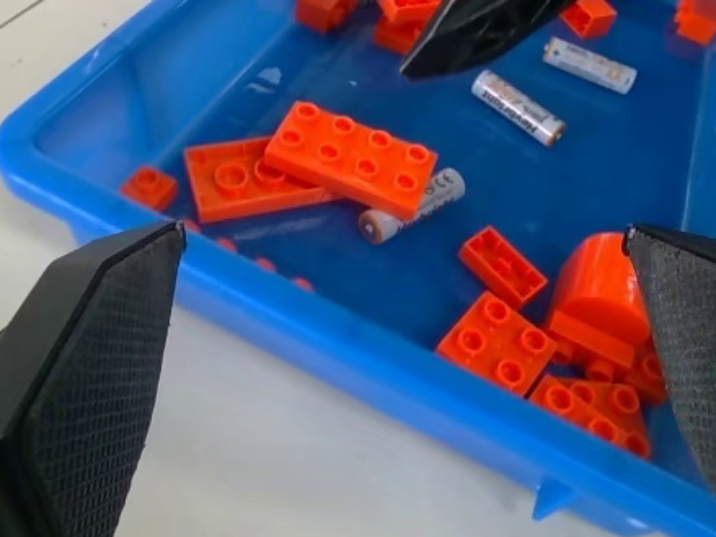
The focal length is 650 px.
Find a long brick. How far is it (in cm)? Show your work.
Position in the image: (353, 157)
Endpoints: (278, 130), (425, 189)
Span in the image = √((425 − 278)² + (189 − 130)²) = 158 px
Actual span ≈ 5.6 cm
Distance from the camera = focal length × actual span ÷ span in the image = 650 × 5.6 ÷ 158 = 23.0 cm
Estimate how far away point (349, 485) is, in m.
0.192
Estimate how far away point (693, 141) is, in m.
0.307
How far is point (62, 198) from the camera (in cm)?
16.8
